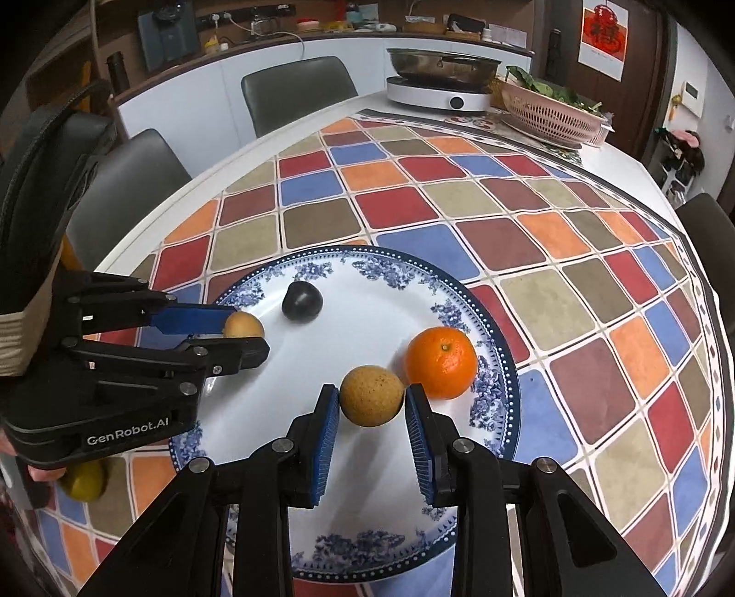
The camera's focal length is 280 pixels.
Camera-to-orange range?
[1] 3 cm
[2] 28 cm
[3] 7 cm
[4] 13 cm
Answer:
4
Find the distance between the plum and the camera.
[1] 7 cm
[2] 4 cm
[3] 17 cm
[4] 11 cm
Answer:
3
narrower than 1 cm, the plum?
[1] Yes
[2] No
Answer:
2
